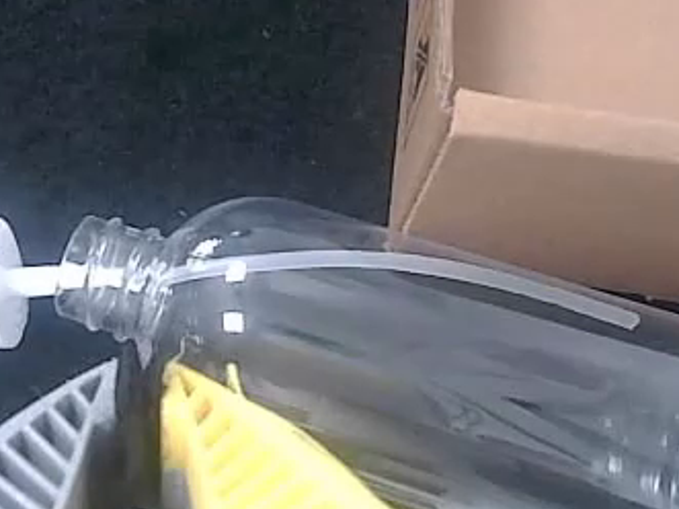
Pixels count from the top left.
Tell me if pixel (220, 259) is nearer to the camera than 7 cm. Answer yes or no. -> No.
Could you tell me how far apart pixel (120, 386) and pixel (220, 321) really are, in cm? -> Approx. 2.6 cm.
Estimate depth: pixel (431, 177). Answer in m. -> Approx. 0.158 m.
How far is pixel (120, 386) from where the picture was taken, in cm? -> Approx. 12.5 cm.
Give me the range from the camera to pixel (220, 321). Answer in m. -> Approx. 0.148 m.
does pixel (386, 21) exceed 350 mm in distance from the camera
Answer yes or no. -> No.
